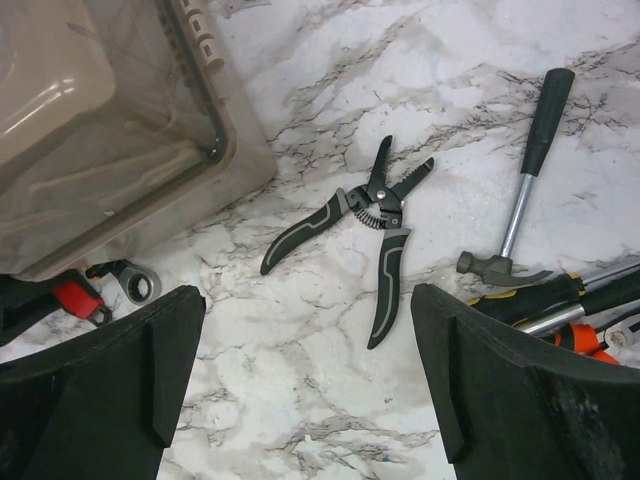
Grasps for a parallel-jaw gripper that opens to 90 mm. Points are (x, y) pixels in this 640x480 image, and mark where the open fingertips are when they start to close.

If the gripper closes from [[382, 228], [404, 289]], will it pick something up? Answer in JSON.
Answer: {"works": false, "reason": "slips"}

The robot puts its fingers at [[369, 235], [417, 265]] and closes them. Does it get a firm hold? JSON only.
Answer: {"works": true}

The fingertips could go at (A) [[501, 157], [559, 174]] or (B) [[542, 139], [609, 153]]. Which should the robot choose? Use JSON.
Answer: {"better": "A", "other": "finger_hits_object"}

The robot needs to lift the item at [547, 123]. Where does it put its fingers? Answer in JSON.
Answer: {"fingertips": [[510, 139], [572, 143]]}

